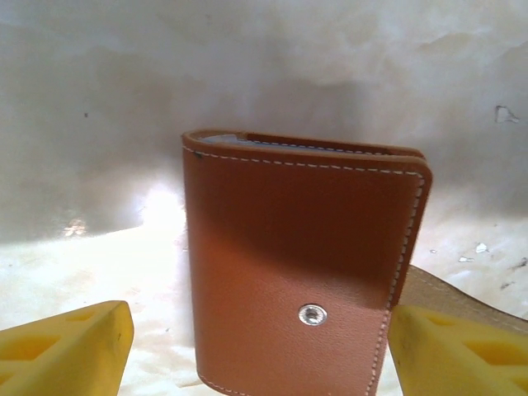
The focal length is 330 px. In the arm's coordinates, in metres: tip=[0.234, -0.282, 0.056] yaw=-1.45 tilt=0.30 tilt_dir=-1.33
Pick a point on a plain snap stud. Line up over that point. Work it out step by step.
Plain snap stud: at (313, 313)
Going straight down, the gripper lands at: (249, 290)
Gap right in the picture ≈ 0.019 m
Gap up in the picture ≈ -0.006 m
Picture right, in the arm's axes = (cos(yaw), sin(yaw)) = (cos(-1.45), sin(-1.45)) = (0.121, -0.993)
Picture up, in the arm's axes = (-sin(yaw), cos(yaw)) = (0.993, 0.121)
Move = gap right × picture right + gap up × picture up = 0.019 × (0.121, -0.993) + (-0.006) × (0.993, 0.121) = (-0.004, -0.020) m
Goal = tip + move = (0.234, -0.282) + (-0.004, -0.020) = (0.230, -0.302) m
Distance to move = √((-0.004)² + (-0.020)²) = 0.02040 m
Already lined up (within 0.02 m)? 0.02040 ≥ 0.02, so no
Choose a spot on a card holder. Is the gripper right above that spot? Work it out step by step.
Card holder: at (297, 248)
Going straight down, the gripper lands at: (249, 290)
Gap right in the picture ≈ 0.013 m
Gap up in the picture ≈ 0.018 m
Picture right, in the arm's axes = (cos(yaw), sin(yaw)) = (cos(-1.45), sin(-1.45)) = (0.121, -0.993)
Picture up, in the arm's axes = (-sin(yaw), cos(yaw)) = (0.993, 0.121)
Move = gap right × picture right + gap up × picture up = 0.013 × (0.121, -0.993) + 0.018 × (0.993, 0.121) = (0.019, -0.011) m
Goal = tip + move = (0.234, -0.282) + (0.019, -0.011) = (0.253, -0.293) m
Distance to move = √(0.019² + (-0.011)²) = 0.022 m
Lined up (within 0.02 m)? 0.022 ≥ 0.02, so no
